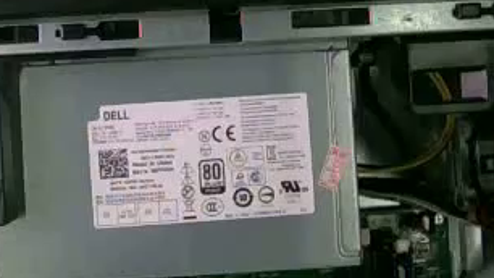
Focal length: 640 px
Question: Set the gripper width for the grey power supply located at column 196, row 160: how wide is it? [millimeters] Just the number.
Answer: 77

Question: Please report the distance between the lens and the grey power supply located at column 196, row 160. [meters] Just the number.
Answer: 0.224

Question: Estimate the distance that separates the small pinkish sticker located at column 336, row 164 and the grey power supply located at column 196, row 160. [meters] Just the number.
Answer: 0.049

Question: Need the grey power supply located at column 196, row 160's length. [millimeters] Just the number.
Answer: 114

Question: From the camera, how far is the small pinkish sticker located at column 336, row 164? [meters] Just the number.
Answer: 0.225

